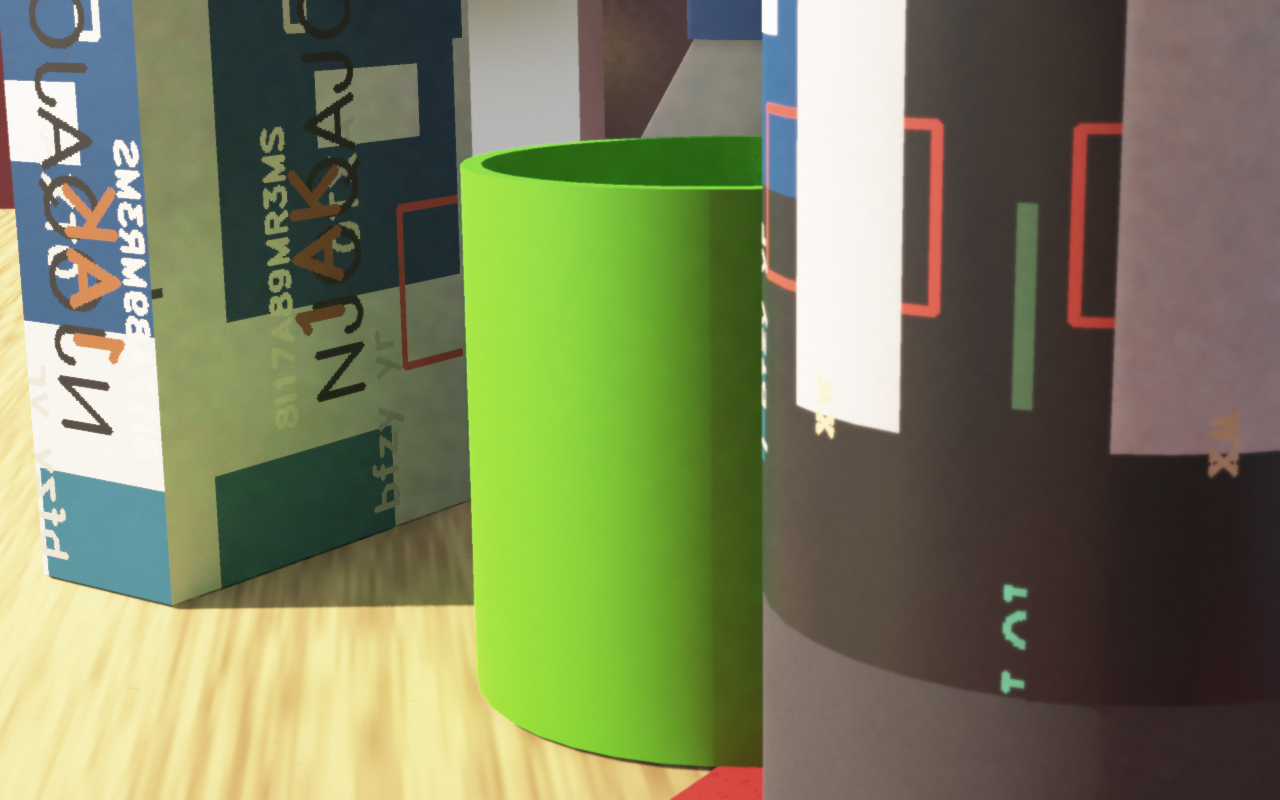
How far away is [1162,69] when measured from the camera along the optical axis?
0.184 m

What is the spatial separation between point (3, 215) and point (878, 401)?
798mm

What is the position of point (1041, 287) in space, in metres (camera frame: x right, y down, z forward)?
(0.038, -0.011, 0.190)

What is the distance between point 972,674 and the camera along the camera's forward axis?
0.201 meters

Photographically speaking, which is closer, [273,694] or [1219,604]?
[1219,604]

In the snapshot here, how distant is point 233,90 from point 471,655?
11.0cm

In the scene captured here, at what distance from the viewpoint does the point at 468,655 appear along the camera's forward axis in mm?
334

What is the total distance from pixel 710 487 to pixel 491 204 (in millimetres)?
52

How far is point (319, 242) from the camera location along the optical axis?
38.1cm

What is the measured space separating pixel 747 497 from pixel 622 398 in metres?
0.022

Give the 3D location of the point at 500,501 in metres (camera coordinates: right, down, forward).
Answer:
(-0.021, 0.015, 0.297)

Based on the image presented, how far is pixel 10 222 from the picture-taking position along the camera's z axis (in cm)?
90.4

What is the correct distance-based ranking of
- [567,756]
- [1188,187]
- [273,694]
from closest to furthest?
[1188,187], [567,756], [273,694]

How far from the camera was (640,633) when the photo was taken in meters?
0.283

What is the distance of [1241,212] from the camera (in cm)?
18.6

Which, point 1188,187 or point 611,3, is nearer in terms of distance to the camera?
point 1188,187

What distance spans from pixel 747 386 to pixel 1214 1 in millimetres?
104

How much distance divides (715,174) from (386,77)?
8.1 centimetres

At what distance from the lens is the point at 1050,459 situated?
19.3 centimetres

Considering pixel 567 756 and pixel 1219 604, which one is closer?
pixel 1219 604

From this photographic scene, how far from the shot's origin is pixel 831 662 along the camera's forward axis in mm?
214

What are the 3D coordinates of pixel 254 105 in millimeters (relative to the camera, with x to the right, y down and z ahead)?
(-70, -53, 363)

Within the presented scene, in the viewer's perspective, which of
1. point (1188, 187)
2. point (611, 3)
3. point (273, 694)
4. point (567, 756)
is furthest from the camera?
point (611, 3)
